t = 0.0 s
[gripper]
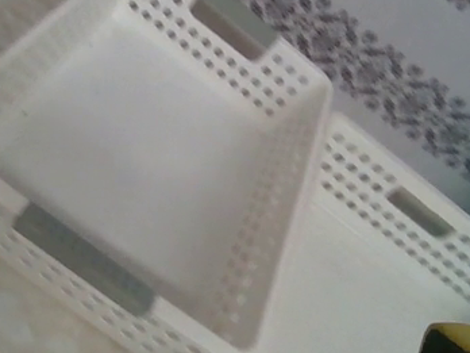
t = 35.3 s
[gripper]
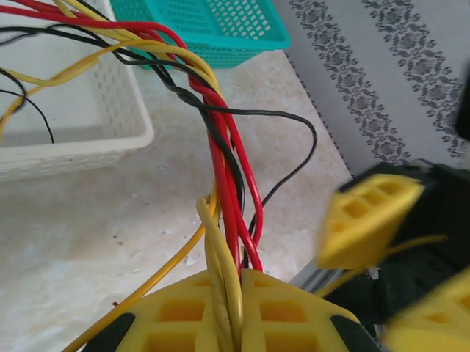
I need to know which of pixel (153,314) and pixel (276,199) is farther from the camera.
My answer is pixel (276,199).
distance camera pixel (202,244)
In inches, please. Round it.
Roughly 14 inches.
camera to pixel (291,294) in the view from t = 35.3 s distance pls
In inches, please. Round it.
About 3 inches from the camera.
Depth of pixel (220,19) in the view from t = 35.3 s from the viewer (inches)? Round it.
The camera is 21 inches from pixel (220,19) in the view from t = 35.3 s.
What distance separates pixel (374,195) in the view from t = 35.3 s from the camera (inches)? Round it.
6 inches, roughly.
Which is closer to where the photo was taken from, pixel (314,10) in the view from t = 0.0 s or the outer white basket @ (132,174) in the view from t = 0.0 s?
That's the outer white basket @ (132,174) in the view from t = 0.0 s.
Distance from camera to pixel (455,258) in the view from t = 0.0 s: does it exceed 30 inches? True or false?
False
